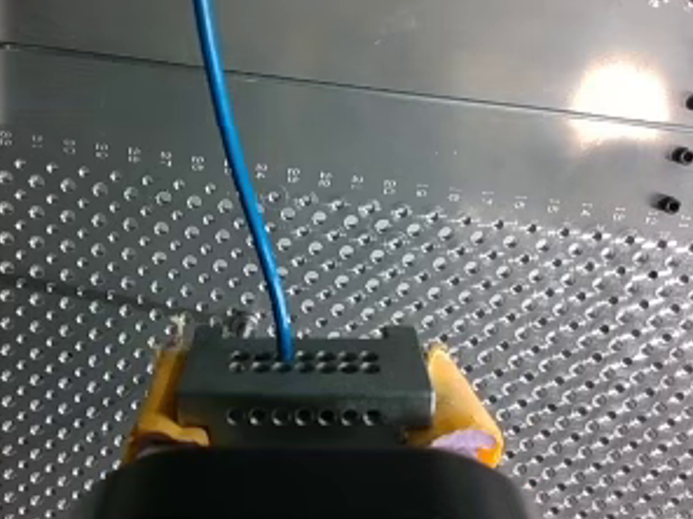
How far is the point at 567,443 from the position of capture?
49.3 centimetres

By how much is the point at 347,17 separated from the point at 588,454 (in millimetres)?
332

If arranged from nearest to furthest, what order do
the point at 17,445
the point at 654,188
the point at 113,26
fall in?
the point at 113,26, the point at 654,188, the point at 17,445

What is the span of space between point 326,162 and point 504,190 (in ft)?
0.360

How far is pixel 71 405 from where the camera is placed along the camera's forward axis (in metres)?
0.481

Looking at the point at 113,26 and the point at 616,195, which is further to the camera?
the point at 616,195

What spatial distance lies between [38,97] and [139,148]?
6.7 cm

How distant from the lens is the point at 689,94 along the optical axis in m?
0.425

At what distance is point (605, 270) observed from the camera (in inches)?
17.96

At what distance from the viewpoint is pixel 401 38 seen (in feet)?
1.353

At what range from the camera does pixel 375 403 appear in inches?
4.32

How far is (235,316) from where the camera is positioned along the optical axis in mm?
462

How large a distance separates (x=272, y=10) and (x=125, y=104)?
0.342ft

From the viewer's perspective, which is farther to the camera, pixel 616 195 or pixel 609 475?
pixel 609 475

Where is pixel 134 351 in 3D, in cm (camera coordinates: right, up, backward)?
(-14.4, -6.3, -46.9)

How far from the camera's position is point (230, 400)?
0.108 m

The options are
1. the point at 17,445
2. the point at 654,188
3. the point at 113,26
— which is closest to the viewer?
the point at 113,26

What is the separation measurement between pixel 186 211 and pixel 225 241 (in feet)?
0.104

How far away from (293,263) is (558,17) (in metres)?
0.210

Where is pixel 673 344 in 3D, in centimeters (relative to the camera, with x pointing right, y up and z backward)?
(20.9, -5.5, -47.2)

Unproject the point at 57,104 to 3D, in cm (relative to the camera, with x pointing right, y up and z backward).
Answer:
(-17.5, 9.5, -42.0)

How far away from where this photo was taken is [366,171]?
43.5 cm

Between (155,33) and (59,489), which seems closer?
(155,33)
